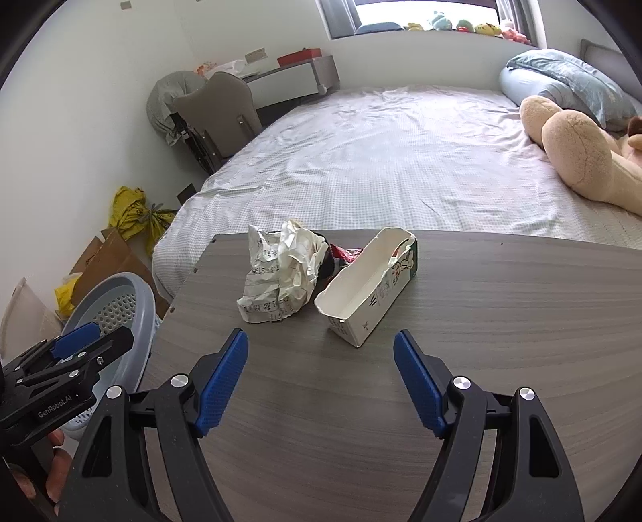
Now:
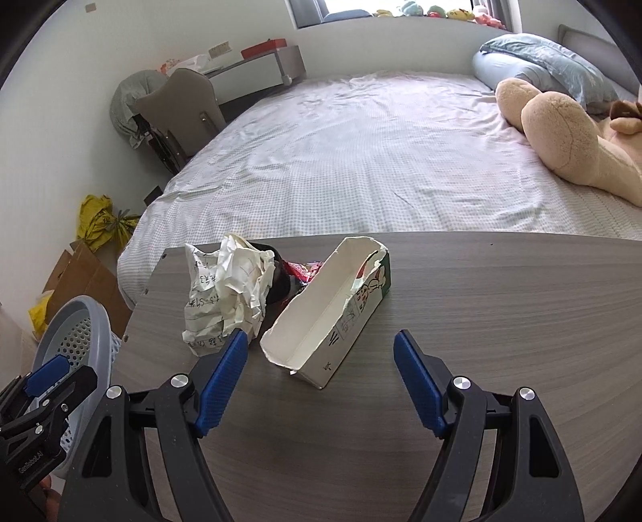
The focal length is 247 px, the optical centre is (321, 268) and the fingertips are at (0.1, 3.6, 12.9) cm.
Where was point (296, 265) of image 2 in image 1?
[341, 248]
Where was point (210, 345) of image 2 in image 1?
[264, 309]
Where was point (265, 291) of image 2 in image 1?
[318, 265]
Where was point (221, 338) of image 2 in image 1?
[276, 304]
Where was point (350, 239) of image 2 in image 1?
[388, 229]
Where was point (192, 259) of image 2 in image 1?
[256, 236]
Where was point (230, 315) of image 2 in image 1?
[286, 283]
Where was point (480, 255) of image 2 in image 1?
[493, 252]
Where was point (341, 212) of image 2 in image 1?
[374, 215]
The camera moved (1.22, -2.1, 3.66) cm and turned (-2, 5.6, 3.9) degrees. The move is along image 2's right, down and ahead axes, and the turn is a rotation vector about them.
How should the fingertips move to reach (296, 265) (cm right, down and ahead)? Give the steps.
Same point in image 1: (341, 248)
Lens distortion: small
Corrected for the turn = (341, 248) rotated by (2, -5.6, -3.9) degrees = (315, 239)
Disparity in y = 239 - 265 = -26 px
Pixels from centre = 239 - 268 = -29 px
Depth = (focal length * move down - pixels from centre * move ahead) / disparity = (247 * (-2.1) - (-29) * 3.66) / (-26) = (-518.7 - (-106.14)) / (-26) = -412.56 / (-26) = 15.9 cm
Right of the camera = (x - centre x) * depth / focal length = (296 - 321) * 15.9 / 247 = -1.6 cm
Down from the camera = (y - centre y) * depth / focal length = (265 - 268) * 15.9 / 247 = -0.2 cm
From the fingertips = (right, down, depth) - fingertips = (-1.6, -0.2, 15.9) - (0.1, 3.6, 12.9) = (-1.7, -3.8, 3.0) cm
Between the fingers? no
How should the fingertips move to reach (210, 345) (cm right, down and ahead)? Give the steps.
Same point in image 1: (264, 309)
Lens distortion: too large to triangulate
Depth: about 14.2 cm
Right of the camera: about -7.2 cm
Down from the camera: about 4.9 cm
From the fingertips = (right, down, depth) - fingertips = (-7.2, 4.9, 14.2) - (0.1, 3.6, 12.9) = (-7.3, 1.3, 1.3) cm
Between the fingers? no
